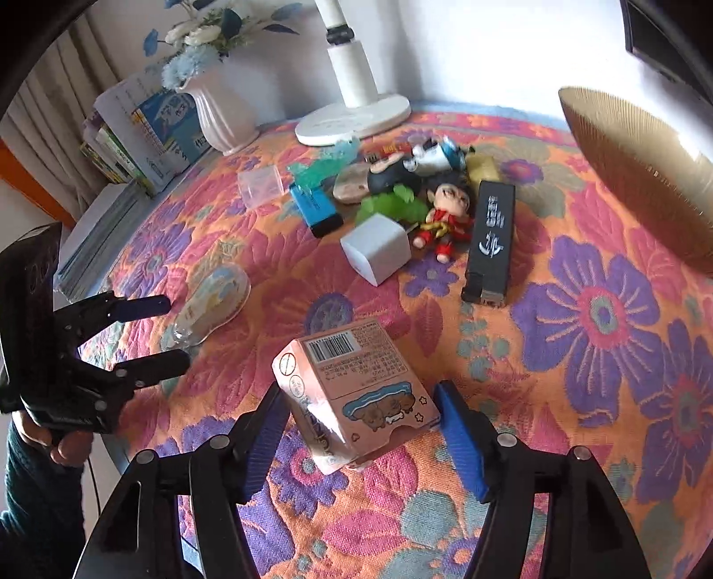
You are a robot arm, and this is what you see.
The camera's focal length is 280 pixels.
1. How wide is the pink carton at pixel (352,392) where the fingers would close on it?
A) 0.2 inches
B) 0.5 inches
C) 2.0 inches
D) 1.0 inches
C
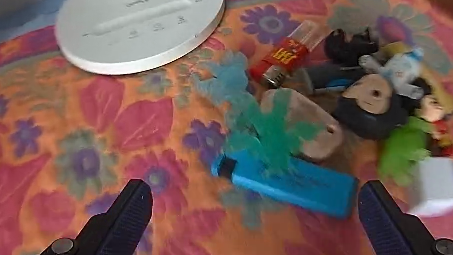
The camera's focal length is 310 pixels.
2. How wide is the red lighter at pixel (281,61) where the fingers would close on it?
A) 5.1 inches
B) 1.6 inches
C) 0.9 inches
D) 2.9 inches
C
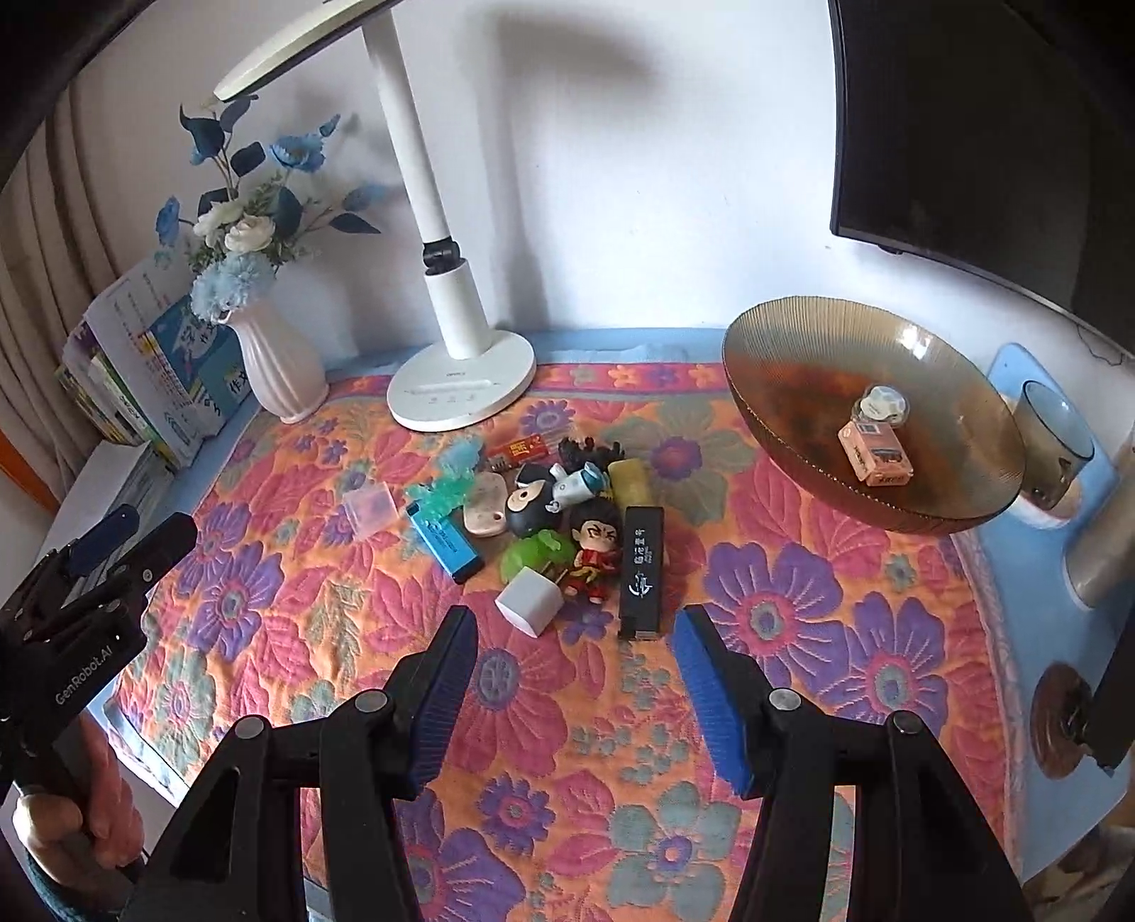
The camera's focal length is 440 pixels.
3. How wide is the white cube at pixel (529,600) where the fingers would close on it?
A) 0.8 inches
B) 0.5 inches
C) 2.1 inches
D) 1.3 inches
D
